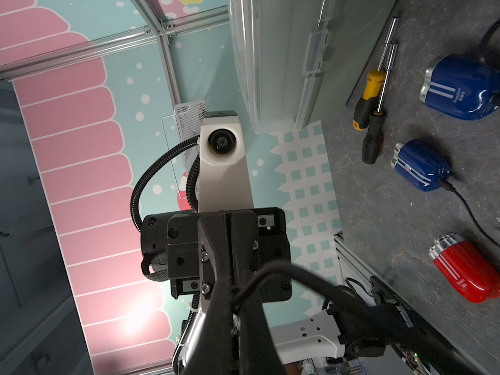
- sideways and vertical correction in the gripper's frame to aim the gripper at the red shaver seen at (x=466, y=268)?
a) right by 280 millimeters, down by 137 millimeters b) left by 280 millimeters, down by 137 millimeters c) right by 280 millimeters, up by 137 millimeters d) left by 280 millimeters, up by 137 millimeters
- a
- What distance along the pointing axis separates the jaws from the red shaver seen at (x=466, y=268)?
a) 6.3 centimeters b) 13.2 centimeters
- b
